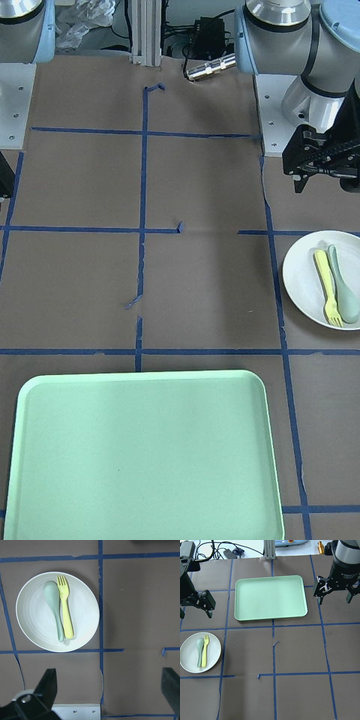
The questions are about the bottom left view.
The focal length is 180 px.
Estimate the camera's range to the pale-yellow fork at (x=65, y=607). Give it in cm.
Roughly 43 centimetres.

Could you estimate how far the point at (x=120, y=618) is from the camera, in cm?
About 44 centimetres from the camera.

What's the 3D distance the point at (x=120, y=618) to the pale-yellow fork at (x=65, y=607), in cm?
About 14 centimetres, straight-line.

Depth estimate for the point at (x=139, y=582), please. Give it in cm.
Estimated at 41 centimetres.

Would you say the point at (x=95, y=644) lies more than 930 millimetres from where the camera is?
Nope

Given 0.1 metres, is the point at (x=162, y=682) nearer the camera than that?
Nope

